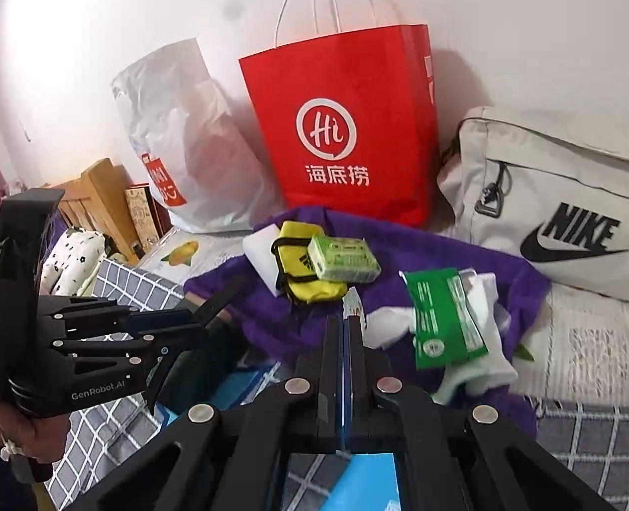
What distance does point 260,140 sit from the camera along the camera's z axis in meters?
0.540

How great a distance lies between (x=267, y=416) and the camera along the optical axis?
67mm

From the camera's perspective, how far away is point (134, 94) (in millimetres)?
344

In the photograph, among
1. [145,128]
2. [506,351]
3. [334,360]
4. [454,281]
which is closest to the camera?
[334,360]

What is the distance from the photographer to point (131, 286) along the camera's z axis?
1.512 ft

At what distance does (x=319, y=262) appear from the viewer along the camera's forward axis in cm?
33.1

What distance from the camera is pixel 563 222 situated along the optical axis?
242mm

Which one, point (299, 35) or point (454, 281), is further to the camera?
point (299, 35)

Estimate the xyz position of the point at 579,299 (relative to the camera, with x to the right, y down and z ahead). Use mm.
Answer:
(306, 56, 254)

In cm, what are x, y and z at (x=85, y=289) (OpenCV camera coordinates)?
(-92.3, 14.1, 97.4)

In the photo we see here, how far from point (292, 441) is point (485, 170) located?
34.1 centimetres

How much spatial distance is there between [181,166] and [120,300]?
257 mm

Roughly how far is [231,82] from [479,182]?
47.0cm

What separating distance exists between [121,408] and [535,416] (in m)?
0.445

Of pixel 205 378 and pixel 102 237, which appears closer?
pixel 205 378

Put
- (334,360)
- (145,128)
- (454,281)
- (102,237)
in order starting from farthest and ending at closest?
(102,237) > (145,128) > (454,281) > (334,360)

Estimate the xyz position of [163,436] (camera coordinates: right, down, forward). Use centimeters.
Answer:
(-3.7, 4.4, 5.8)

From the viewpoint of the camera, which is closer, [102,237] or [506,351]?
[506,351]

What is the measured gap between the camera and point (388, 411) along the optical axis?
0.074 m

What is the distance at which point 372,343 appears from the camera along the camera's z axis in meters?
0.293

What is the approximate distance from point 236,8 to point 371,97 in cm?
34.0

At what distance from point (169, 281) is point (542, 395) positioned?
50.1 centimetres

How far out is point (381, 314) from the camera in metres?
0.302
